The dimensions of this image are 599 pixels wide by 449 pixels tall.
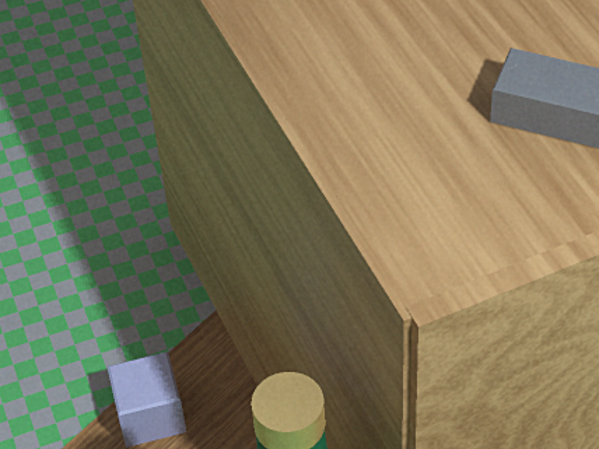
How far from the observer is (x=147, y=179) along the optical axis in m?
1.029

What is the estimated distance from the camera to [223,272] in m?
0.885

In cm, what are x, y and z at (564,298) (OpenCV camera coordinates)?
(10.7, 3.0, 60.5)

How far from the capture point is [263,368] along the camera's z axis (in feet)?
2.862

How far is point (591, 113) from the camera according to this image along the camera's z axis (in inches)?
24.28

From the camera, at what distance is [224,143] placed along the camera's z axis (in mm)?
761

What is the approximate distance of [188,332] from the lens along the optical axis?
0.943 metres

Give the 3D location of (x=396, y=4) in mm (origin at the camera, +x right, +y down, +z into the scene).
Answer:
(45, -101, 695)

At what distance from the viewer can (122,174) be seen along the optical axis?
1.034 metres

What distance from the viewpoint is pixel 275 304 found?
78.3cm

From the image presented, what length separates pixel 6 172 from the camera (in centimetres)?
103.9

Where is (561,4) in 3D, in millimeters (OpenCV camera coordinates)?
(121, -101, 691)
